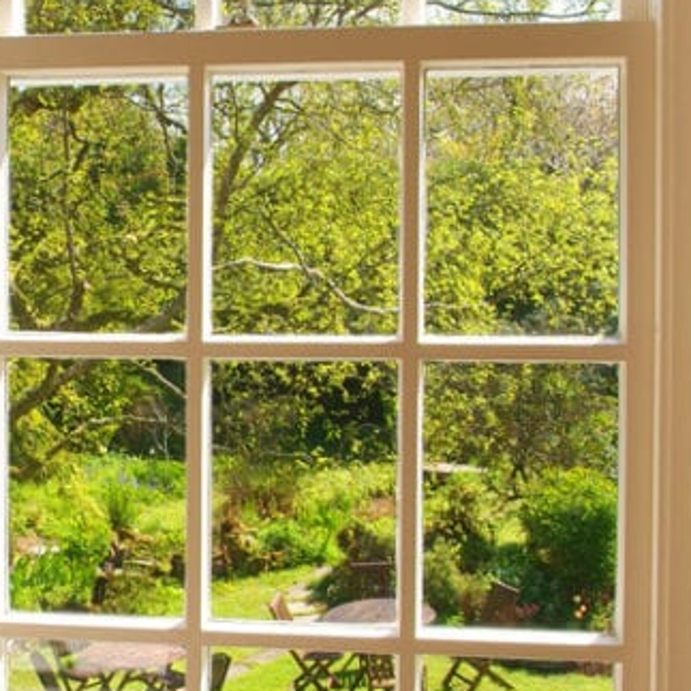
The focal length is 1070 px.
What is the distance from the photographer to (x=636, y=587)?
4.14 feet

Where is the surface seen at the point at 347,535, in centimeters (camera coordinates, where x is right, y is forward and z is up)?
(0, 129, -22)

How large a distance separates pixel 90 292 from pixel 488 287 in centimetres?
47

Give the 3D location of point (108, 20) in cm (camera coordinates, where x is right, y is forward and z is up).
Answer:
(-29, 124, 39)

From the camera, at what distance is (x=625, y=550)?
4.12ft

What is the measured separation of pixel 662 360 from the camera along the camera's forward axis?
1.20 meters

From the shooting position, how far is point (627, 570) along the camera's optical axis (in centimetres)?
126

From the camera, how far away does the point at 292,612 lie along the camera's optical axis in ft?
4.29

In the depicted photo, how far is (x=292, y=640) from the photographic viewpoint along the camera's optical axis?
1.29 m

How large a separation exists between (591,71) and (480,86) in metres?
0.13

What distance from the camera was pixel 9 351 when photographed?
49.3 inches

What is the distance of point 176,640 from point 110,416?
0.90 ft

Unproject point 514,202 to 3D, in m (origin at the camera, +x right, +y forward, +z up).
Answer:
(0.19, 1.25, 0.17)

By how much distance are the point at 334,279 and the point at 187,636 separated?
0.45 metres

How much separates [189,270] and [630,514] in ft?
1.85

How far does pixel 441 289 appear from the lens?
4.14 ft

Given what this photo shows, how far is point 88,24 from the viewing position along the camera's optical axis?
4.08ft

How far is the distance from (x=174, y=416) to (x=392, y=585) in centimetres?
32
